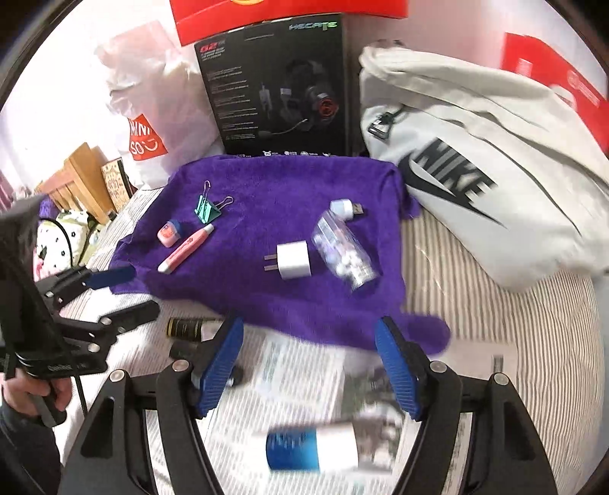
The depth of the blurred white-and-blue plastic bottle at (312, 447) is 0.119 metres.
Measured from the camera, the spot at pixel (298, 186) is 0.304 metres away.
The spot at pixel (458, 116) is farther from the camera than the spot at pixel (466, 420) by 0.048 metres.
From the viewpoint of this photo, the spot at pixel (257, 66) is 0.227 metres away.
The estimated depth of the spot at pixel (424, 170) from the camera is 0.222 metres.
